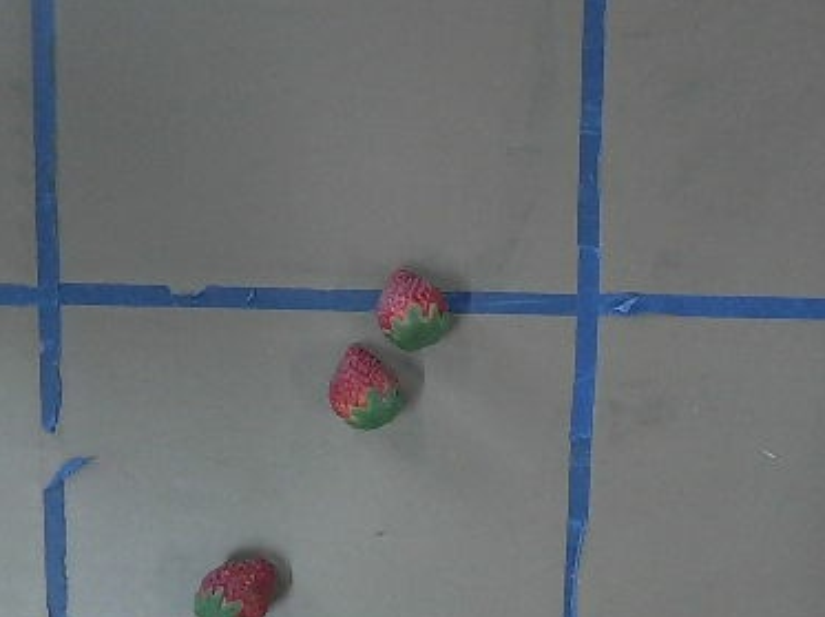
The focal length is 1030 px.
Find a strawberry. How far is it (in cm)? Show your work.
Location: (412, 310)
Edges: (392, 342), (432, 283)
Span in pixels = √((432 − 392)² + (342 − 283)²) = 71 px
Actual span ≈ 3.0 cm
Depth = focal length × actual span ÷ span in pixels = 1030 × 3.0 ÷ 71 = 43.5 cm
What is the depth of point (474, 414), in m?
0.474
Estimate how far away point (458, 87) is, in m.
0.454
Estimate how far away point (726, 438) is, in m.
0.476
